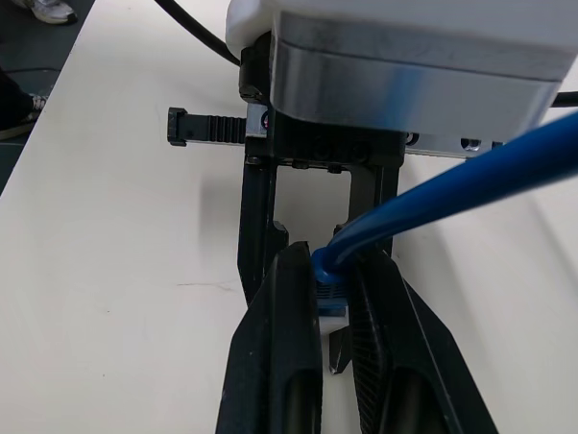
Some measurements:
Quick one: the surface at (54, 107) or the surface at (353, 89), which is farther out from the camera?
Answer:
The surface at (54, 107).
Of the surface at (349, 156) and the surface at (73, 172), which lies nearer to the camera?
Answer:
The surface at (349, 156).
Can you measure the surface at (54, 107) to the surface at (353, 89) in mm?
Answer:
Roughly 188 millimeters.
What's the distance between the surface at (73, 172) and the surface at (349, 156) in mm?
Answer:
Roughly 135 millimeters.
